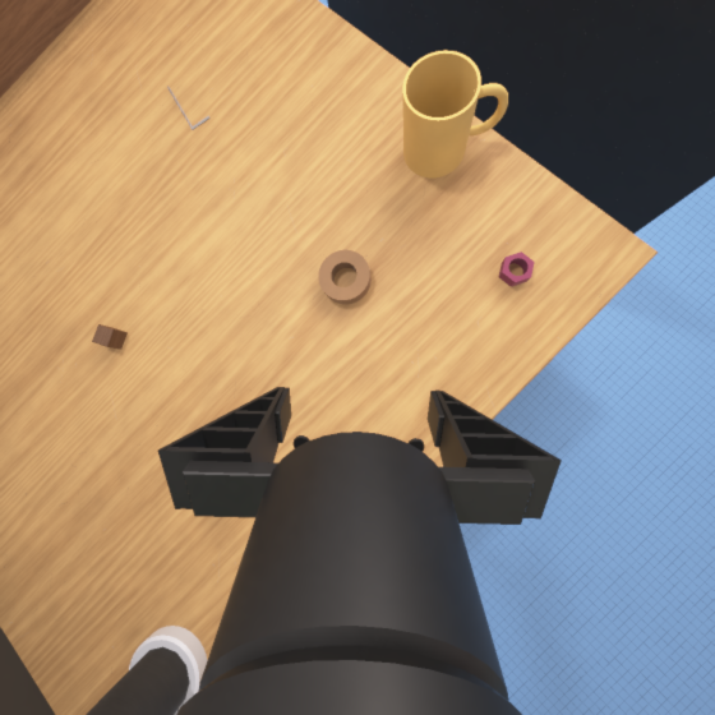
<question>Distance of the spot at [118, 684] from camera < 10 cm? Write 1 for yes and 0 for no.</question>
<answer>0</answer>
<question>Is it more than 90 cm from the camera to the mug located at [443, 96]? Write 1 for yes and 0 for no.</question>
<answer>0</answer>
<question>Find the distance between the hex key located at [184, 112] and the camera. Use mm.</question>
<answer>497 mm</answer>
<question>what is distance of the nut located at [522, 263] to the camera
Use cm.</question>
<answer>40.1 cm</answer>
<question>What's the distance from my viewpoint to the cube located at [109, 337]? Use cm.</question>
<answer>44.8 cm</answer>
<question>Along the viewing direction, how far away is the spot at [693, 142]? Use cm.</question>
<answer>50.5 cm</answer>
